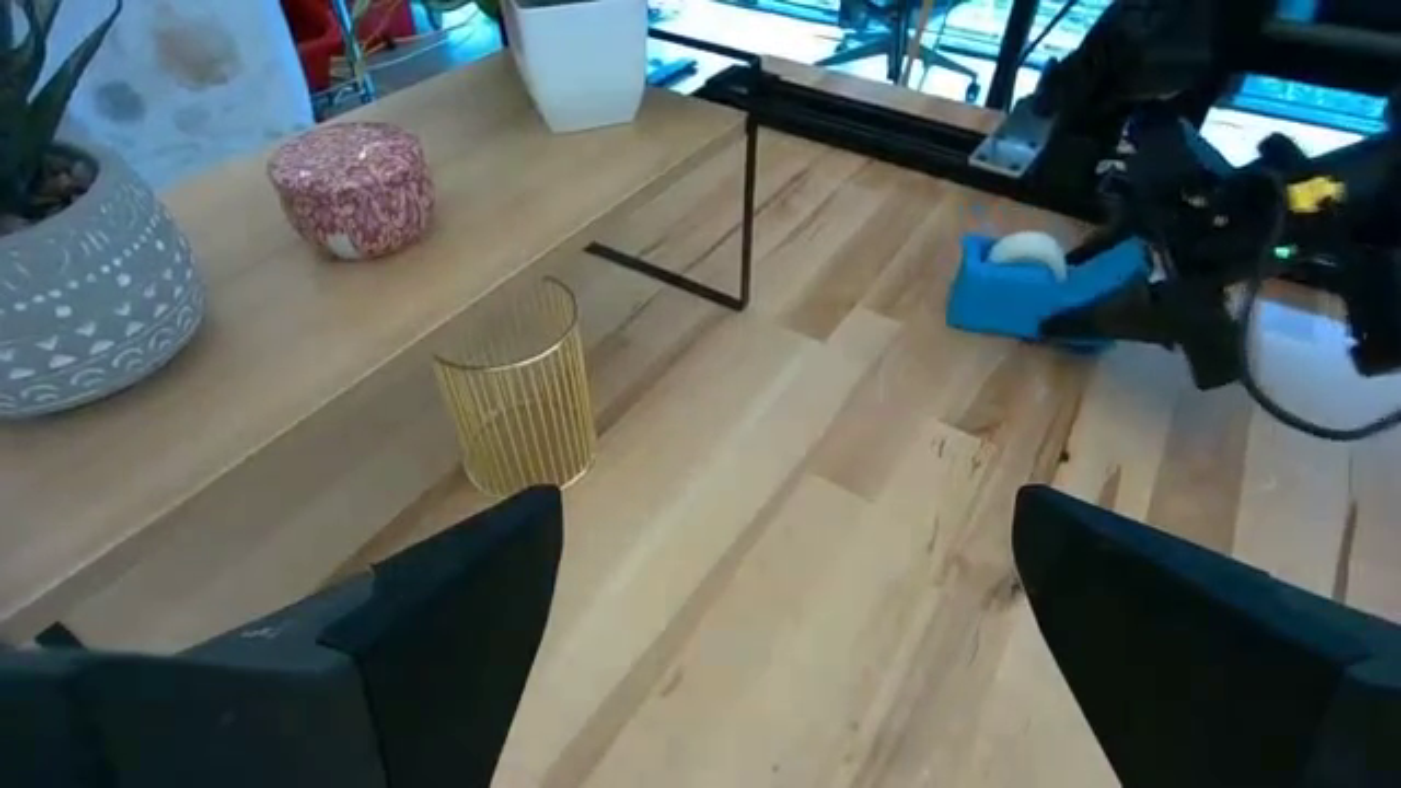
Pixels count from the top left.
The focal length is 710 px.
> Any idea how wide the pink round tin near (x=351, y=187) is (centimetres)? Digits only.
6.1
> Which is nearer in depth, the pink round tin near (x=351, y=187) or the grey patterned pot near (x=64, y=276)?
grey patterned pot
